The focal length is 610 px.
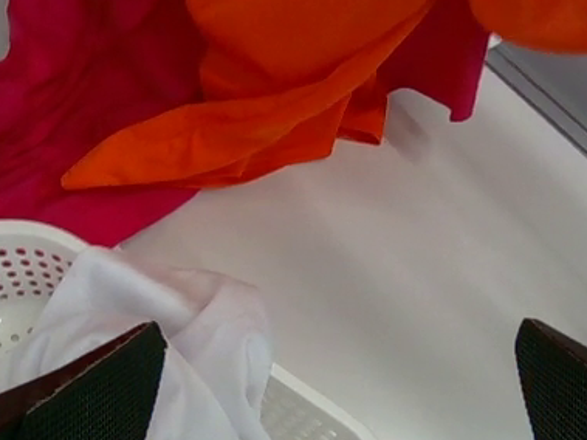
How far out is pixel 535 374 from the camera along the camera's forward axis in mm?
131

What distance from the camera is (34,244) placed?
41.7 cm

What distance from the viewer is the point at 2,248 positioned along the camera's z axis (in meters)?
0.417

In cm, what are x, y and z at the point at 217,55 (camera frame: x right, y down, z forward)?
(-5.9, -13.0, 49.5)

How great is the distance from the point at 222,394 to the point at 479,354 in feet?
0.839

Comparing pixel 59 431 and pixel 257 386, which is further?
pixel 257 386

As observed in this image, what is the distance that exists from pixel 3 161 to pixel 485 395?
0.430 m

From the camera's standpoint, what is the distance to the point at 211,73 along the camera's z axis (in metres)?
0.512

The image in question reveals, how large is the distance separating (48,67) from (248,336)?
0.936 feet

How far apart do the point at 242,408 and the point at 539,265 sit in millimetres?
349

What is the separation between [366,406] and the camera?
46.7cm

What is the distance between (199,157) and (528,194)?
1.130ft

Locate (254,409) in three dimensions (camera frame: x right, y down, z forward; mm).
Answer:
(-24, 118, 372)

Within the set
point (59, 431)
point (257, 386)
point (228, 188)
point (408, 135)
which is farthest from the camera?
point (408, 135)

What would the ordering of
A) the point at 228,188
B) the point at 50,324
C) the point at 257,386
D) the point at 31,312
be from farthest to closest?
the point at 228,188
the point at 31,312
the point at 50,324
the point at 257,386

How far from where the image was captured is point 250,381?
14.21 inches

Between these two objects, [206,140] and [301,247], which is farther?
[301,247]

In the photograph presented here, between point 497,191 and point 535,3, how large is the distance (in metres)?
0.356

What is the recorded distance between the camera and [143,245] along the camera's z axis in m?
0.512

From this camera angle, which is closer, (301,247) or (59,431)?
(59,431)

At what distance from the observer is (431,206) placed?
582 mm

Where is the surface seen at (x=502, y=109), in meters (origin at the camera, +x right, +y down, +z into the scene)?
(0.235, -0.124, 0.672)

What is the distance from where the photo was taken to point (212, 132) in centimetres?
46.9
